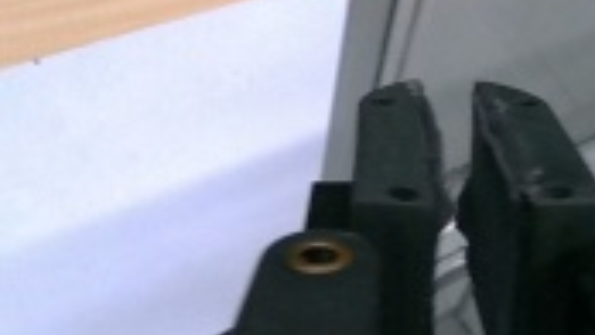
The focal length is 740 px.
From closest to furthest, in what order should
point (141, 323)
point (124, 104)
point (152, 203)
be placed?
point (141, 323), point (152, 203), point (124, 104)

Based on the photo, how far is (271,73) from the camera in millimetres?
310

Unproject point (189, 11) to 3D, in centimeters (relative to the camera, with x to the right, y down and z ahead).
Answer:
(-5.0, -7.4, 35.8)

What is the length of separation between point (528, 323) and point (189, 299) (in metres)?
0.184

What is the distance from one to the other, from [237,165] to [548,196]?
20.8cm

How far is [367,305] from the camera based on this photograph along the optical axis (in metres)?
0.068

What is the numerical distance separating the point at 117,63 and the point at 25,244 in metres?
0.085

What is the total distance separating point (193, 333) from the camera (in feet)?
0.803

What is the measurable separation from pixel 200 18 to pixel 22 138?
3.49 inches

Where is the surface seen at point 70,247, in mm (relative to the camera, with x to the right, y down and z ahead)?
(-75, 27, 262)

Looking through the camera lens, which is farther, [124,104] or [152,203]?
[124,104]

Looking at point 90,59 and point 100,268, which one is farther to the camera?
point 90,59

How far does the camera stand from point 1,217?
0.268m

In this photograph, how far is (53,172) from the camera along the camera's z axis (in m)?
0.279

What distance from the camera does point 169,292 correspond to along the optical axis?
25.3cm

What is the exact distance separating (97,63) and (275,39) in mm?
72

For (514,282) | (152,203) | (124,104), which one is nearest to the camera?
(514,282)

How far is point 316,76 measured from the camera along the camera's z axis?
309 millimetres

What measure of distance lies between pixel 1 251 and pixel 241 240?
0.078 meters

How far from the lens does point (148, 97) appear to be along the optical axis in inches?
11.84

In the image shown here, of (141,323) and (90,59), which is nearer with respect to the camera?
(141,323)

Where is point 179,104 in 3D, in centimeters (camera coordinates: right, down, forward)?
(-4.5, -2.5, 29.9)

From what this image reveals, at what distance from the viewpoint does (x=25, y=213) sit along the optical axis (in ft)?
0.883
